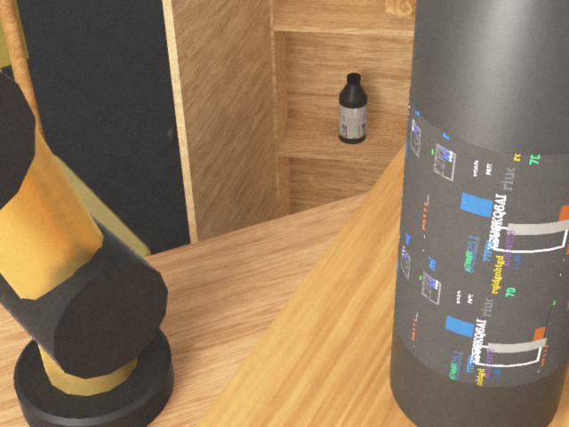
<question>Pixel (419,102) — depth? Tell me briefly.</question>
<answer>Looks like 30.0 cm.</answer>
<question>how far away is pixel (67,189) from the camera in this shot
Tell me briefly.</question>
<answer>Pixel (67,189) sits about 60.7 cm away.</answer>
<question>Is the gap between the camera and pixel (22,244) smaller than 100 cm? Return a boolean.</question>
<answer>true</answer>
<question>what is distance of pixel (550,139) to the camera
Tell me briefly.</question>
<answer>Its depth is about 27.6 cm.</answer>
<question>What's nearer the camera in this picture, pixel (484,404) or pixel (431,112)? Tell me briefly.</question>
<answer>It looks like pixel (431,112) is nearer.</answer>
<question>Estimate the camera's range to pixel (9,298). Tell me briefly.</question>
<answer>Roughly 66.3 cm.</answer>
